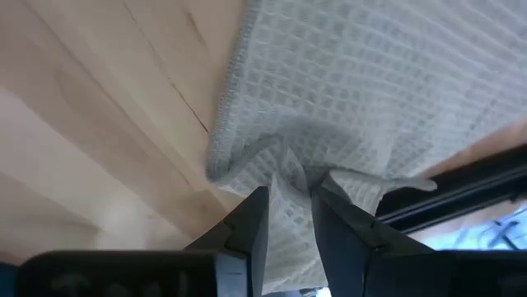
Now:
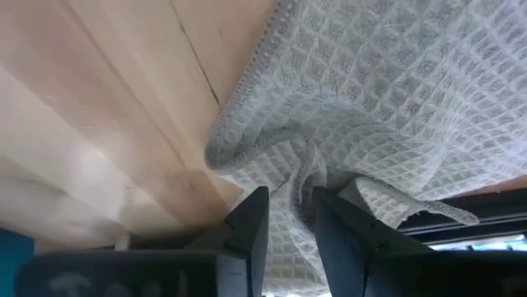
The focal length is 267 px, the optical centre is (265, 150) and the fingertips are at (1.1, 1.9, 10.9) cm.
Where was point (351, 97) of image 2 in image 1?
[295, 107]
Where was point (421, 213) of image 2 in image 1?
[391, 189]
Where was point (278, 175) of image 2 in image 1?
[266, 179]
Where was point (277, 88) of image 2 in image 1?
[244, 112]
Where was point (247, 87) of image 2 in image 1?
[224, 115]
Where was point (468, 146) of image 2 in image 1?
[407, 127]
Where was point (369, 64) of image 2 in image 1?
[300, 83]
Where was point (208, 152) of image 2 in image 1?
[208, 171]
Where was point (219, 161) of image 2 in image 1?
[217, 175]
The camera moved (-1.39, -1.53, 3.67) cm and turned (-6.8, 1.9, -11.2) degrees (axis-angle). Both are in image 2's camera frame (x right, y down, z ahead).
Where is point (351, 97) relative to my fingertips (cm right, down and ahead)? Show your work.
Same point in image 1: (295, 107)
Lens distortion: small
Corrected for the turn = (295, 107) rotated by (6.8, -1.9, 11.2) degrees = (298, 80)
Disparity in x = 298 - 351 = -53 px
Pixels from centre = 298 - 265 = 33 px
Depth = (focal length * move right - pixels from centre * move ahead) / disparity = (267 * (-1.39) - 33 * 3.67) / (-53) = (-371.13 - 121.11) / (-53) = -492.24 / (-53) = 9.3 cm
Right of the camera = (x - centre x) * depth / focal length = (351 - 265) * 9.3 / 267 = 3.0 cm
Down from the camera = (y - centre y) * depth / focal length = (97 - 150) * 9.3 / 267 = -1.8 cm
From the fingertips = (right, down, depth) - fingertips = (3.0, -1.8, 9.3) - (1.1, 1.9, 10.9) = (1.9, -3.7, -1.6) cm
If I closed now, would that point be between the fingertips? no
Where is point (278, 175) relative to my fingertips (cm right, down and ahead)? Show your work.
Same point in image 1: (266, 179)
Lens distortion: small
Corrected for the turn = (266, 179) rotated by (6.8, -1.9, 11.2) degrees = (255, 146)
Disparity in y = 146 - 175 = -29 px
Pixels from centre = 146 - 150 = -4 px
Depth = (focal length * move down - pixels from centre * move ahead) / disparity = (267 * (-1.53) - (-4) * 3.67) / (-29) = (-408.51 - (-14.68)) / (-29) = -393.83 / (-29) = 13.6 cm
Right of the camera = (x - centre x) * depth / focal length = (278 - 265) * 13.6 / 267 = 0.7 cm
Down from the camera = (y - centre y) * depth / focal length = (175 - 150) * 13.6 / 267 = 1.3 cm
From the fingertips = (right, down, depth) - fingertips = (0.7, 1.3, 13.6) - (1.1, 1.9, 10.9) = (-0.4, -0.6, 2.7) cm
If I closed now, would that point be between the fingertips? no
